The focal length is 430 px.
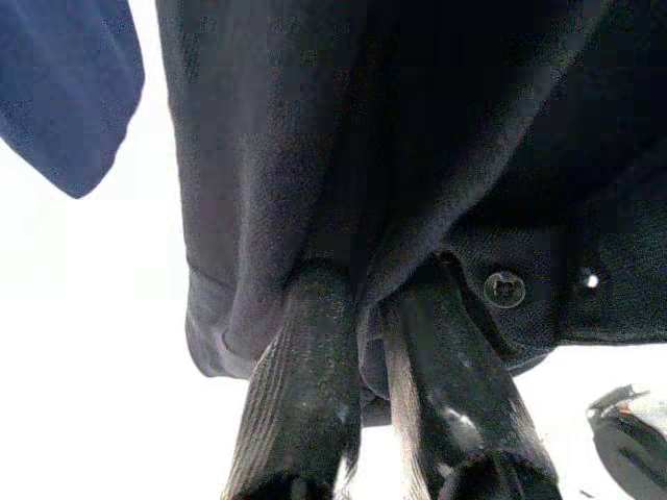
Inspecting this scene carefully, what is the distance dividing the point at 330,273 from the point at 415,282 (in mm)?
16

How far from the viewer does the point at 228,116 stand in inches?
3.40

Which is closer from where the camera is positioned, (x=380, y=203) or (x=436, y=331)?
(x=436, y=331)

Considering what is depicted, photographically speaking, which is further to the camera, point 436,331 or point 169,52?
point 169,52

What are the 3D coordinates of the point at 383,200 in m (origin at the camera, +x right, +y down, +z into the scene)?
(0.009, -0.010, 0.085)

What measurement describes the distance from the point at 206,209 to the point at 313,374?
69 millimetres

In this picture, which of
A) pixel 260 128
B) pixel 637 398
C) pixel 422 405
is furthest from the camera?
pixel 637 398

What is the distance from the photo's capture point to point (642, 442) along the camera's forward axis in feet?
1.07

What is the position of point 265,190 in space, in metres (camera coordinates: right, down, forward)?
(-0.014, -0.012, 0.083)

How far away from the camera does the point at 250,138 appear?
8.2 centimetres

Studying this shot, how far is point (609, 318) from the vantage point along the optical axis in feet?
0.26

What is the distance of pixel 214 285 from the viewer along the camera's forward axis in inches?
5.52

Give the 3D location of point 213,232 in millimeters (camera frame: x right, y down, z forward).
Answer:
(-35, -5, 120)

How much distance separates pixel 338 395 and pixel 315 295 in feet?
0.07

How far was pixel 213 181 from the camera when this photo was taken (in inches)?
4.08

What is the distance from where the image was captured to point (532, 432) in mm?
56

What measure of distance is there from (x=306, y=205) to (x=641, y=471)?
385 millimetres

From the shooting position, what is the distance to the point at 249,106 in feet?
0.26

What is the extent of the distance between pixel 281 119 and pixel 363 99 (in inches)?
0.62

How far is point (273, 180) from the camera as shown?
0.08 meters

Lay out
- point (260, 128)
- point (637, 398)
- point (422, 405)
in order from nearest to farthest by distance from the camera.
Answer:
point (422, 405) → point (260, 128) → point (637, 398)

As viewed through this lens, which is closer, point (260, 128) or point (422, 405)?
point (422, 405)
